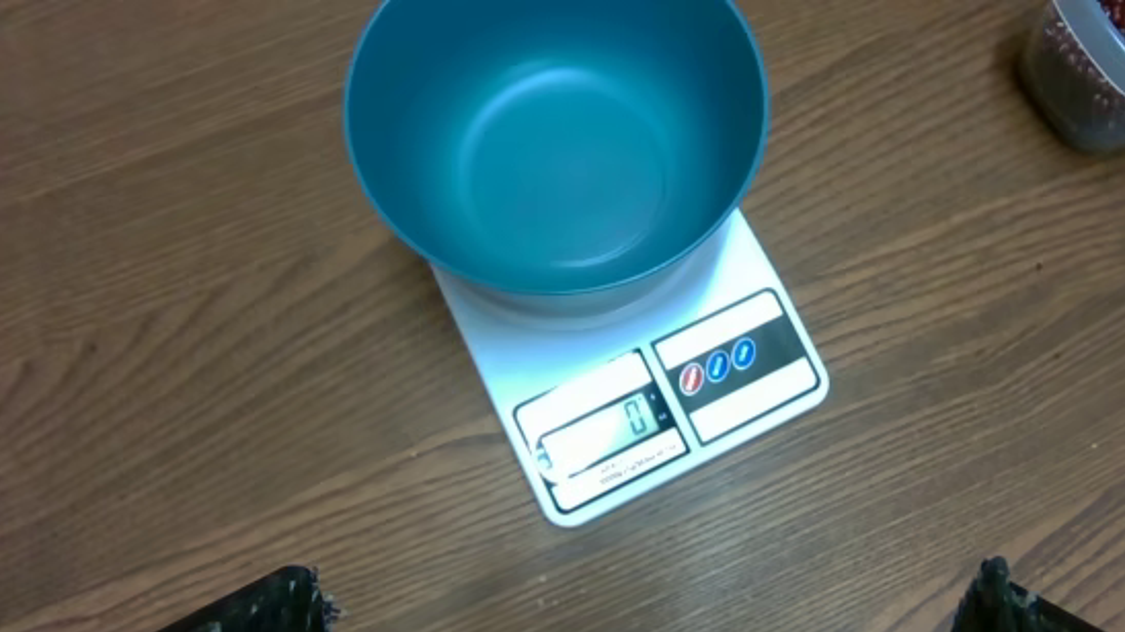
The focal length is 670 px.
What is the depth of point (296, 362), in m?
0.334
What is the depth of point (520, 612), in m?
0.311
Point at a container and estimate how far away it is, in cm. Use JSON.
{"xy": [1111, 103], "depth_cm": 33.7}
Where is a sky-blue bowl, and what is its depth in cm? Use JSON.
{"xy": [555, 120], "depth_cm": 32.7}
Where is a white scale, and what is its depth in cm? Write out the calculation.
Pixel: (641, 386)
Edge pixels: (494, 403), (775, 272)
Apparent size = sqrt((775 - 494)**2 + (403 - 272)**2) = 310 px
Actual size ~ 15.1 cm
Depth = focal length * actual size / apparent size = 670 * 15.1 / 310 = 32.6 cm
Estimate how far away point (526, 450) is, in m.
0.311
